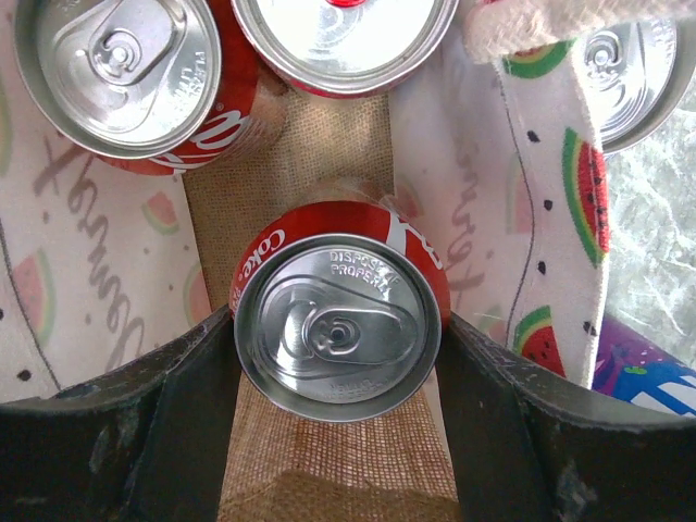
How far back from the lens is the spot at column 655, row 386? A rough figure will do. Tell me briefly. Somewhere near 194 mm.
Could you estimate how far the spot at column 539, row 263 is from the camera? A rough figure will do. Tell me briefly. Close to 113 mm.
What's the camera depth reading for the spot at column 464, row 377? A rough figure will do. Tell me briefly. Approximately 113 mm.
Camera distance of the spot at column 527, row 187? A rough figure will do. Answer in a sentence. I'd say 110 mm.
